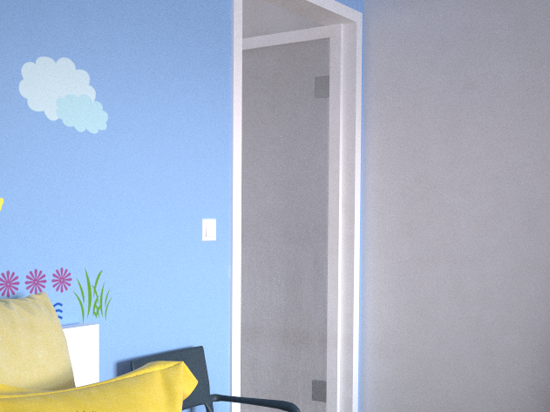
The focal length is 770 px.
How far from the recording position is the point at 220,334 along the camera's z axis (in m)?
2.90

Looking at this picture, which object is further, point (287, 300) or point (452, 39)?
point (287, 300)

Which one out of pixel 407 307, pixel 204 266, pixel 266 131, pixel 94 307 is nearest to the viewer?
pixel 94 307

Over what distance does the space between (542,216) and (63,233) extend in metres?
2.08

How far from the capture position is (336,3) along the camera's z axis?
3616mm

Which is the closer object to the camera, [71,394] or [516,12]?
[71,394]

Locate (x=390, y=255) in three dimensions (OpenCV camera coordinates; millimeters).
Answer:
(554, 241, 3755)

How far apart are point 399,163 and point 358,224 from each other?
35 cm

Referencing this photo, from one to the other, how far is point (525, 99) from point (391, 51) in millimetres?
682

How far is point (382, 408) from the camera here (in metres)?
3.76

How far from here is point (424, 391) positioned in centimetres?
364

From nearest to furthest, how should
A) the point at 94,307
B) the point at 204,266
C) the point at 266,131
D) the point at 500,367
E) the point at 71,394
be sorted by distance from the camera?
the point at 71,394
the point at 94,307
the point at 204,266
the point at 500,367
the point at 266,131

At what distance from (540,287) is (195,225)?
1557 millimetres

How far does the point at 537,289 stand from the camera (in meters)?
3.37

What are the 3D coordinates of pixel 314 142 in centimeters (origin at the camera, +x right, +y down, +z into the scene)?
(19, -31, 387)

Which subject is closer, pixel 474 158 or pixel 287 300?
pixel 474 158

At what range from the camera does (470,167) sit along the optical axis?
3.55 metres

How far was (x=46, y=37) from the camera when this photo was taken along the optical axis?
223 centimetres

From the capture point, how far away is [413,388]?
3670 mm

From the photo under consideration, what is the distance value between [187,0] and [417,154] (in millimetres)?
1434

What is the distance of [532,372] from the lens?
338 centimetres

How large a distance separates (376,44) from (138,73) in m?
1.62

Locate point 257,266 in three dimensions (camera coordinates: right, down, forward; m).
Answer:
(-0.09, 0.31, 4.02)
